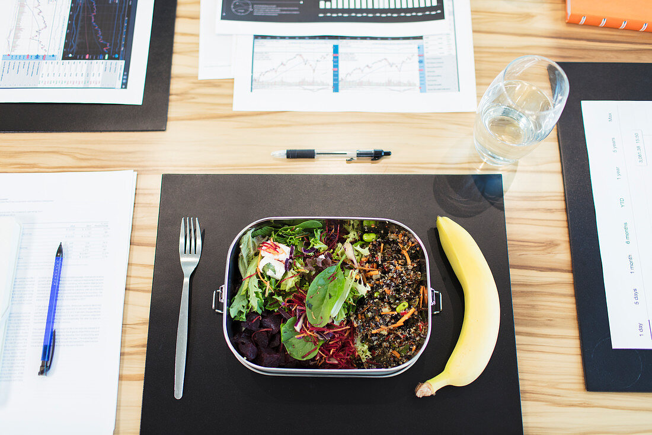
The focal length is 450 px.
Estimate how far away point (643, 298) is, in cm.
47.3
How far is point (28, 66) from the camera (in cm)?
53.6
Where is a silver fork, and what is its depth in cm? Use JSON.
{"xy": [187, 267], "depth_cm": 47.9}
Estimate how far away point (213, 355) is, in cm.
46.1
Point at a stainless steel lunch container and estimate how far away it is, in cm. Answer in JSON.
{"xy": [344, 372], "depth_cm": 40.5}
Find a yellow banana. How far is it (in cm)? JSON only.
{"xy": [475, 310], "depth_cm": 44.8}
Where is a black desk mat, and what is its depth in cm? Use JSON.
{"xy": [323, 396], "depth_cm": 45.2}
